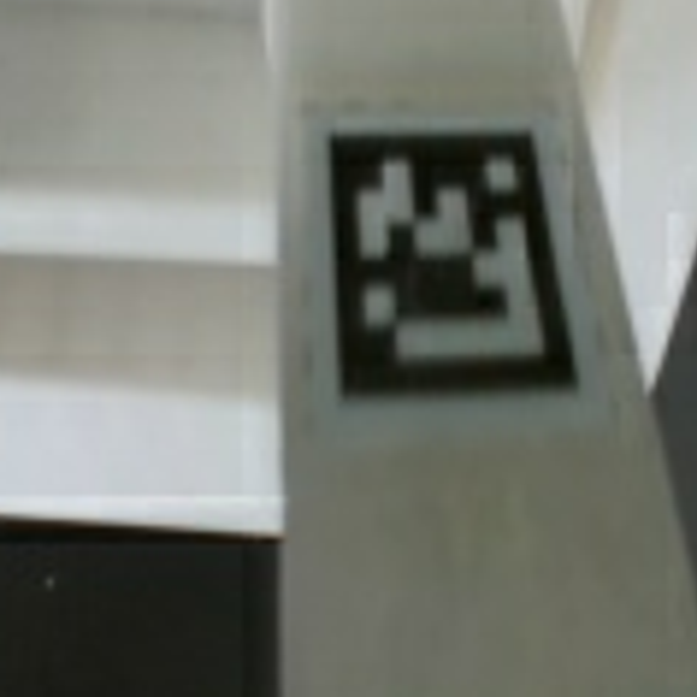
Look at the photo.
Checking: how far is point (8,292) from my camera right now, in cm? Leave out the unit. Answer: 15.4
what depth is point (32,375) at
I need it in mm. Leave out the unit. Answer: 151
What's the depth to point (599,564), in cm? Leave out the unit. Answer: 7.0
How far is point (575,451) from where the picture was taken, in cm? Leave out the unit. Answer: 7.4
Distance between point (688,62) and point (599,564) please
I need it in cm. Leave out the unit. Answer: 7.0
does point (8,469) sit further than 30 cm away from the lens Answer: No.
